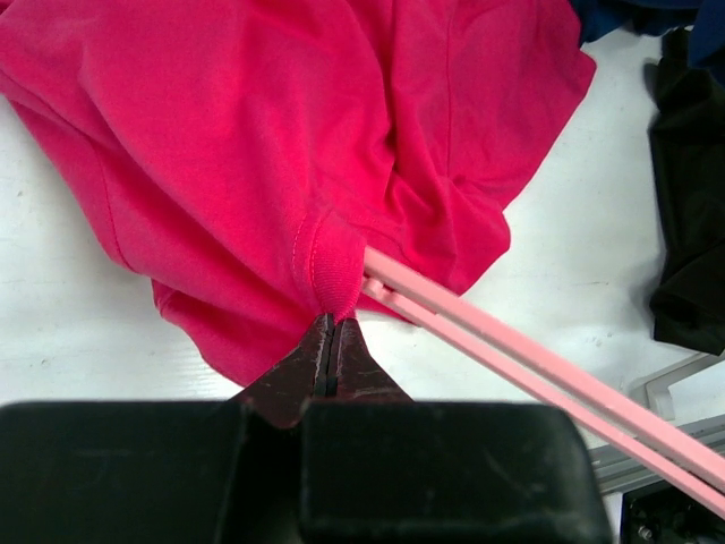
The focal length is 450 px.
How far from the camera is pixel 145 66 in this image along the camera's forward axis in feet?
0.698

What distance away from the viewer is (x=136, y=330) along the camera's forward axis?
10.44 inches

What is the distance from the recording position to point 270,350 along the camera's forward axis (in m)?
0.218

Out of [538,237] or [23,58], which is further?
[538,237]

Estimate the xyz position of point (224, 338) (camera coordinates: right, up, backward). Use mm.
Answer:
(-65, -31, -225)

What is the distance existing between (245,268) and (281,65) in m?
0.112

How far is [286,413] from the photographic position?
0.071m

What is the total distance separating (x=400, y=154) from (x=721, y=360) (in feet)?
1.381

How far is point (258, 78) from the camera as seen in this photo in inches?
9.08

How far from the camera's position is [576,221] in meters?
0.389

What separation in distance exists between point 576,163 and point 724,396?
1.077 feet

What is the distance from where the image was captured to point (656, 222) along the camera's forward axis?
428 millimetres

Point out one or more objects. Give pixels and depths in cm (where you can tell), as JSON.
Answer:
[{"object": "hanger", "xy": [510, 355]}, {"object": "t-shirt", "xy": [330, 264], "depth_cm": 16.5}]

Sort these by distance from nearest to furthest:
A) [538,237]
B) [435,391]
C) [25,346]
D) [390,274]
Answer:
1. [390,274]
2. [25,346]
3. [435,391]
4. [538,237]

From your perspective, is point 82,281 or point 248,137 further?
point 82,281

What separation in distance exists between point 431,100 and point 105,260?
0.226m

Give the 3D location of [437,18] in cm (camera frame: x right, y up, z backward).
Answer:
(5.5, 17.0, -29.1)

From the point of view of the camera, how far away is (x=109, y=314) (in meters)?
0.259
